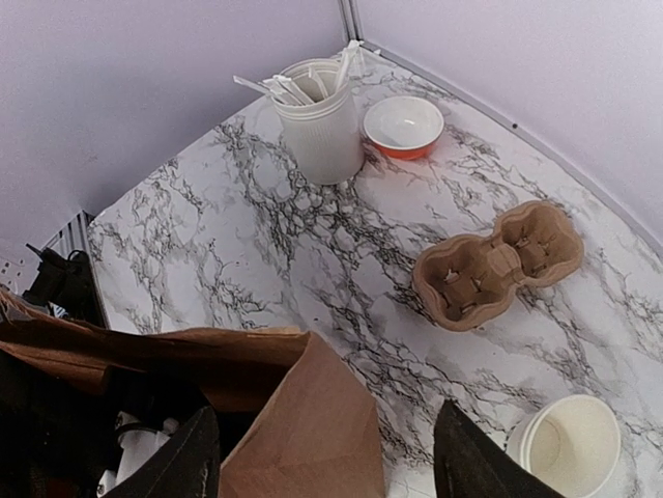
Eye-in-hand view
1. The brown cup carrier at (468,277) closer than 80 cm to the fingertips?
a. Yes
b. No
a
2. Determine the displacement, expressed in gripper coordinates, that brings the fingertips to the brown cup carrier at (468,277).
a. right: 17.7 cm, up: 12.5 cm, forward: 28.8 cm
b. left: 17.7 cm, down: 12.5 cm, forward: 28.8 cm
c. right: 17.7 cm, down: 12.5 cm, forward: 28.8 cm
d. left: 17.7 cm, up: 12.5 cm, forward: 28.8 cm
c
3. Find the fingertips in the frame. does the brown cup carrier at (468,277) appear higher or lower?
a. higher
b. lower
a
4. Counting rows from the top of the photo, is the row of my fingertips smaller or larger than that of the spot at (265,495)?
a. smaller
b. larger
a
